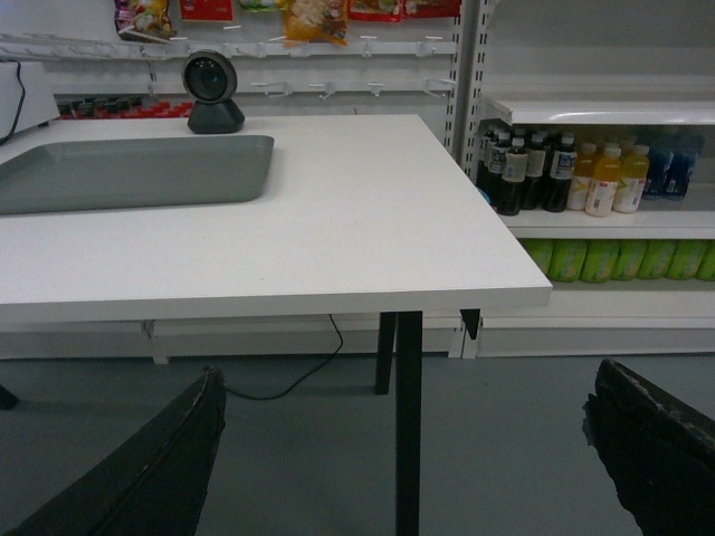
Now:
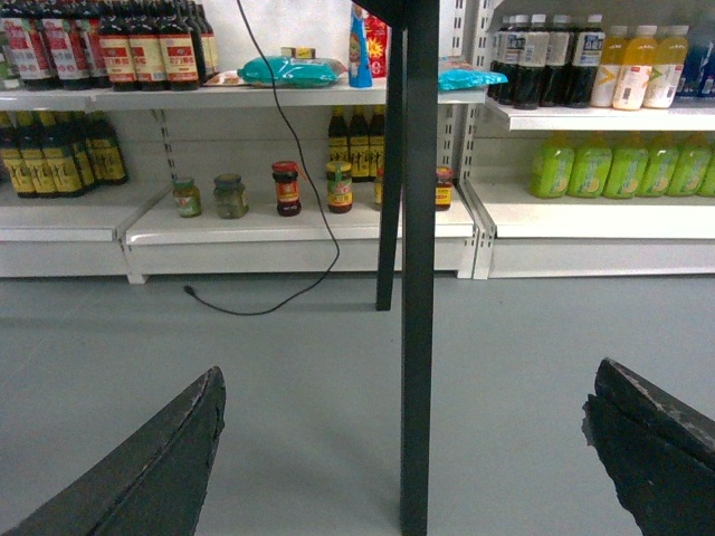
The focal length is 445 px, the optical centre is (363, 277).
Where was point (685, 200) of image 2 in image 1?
[654, 282]
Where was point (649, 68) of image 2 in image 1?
[615, 184]
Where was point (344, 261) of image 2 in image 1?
[349, 345]
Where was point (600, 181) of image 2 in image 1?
[576, 268]
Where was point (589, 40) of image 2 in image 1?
[563, 159]
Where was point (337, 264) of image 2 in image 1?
[343, 347]
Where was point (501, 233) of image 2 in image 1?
[486, 324]
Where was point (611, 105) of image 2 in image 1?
[584, 209]
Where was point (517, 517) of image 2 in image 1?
out of view
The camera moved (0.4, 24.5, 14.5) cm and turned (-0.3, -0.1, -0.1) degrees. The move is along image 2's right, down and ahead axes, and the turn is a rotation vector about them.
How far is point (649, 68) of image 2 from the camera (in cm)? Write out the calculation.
Same point in image 1: (615, 184)
Lens distortion: small
With the camera's turn undone = (615, 184) rotated by (0.3, 0.1, 0.1) degrees = (616, 182)
Disparity in y = 182 - 68 = 114 px
Pixels from centre = 182 - 277 = -95 px
Depth = (focal length * move down - pixels from centre * move ahead) / disparity = (445 * 24.5 - (-95) * 14.5) / 114 = (10902.5 - (-1377.5)) / 114 = 12280 / 114 = 107.7 cm
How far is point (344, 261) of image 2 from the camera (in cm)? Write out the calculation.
Same point in image 1: (349, 345)
Lens distortion: small
With the camera's turn undone = (349, 345) rotated by (0.3, 0.1, 0.1) degrees = (350, 343)
Disparity in y = 343 - 261 = 82 px
Pixels from centre = 343 - 277 = 66 px
Depth = (focal length * move down - pixels from centre * move ahead) / disparity = (445 * 24.5 - 66 * 14.5) / 82 = (10902.5 - 957) / 82 = 9945.5 / 82 = 121.3 cm
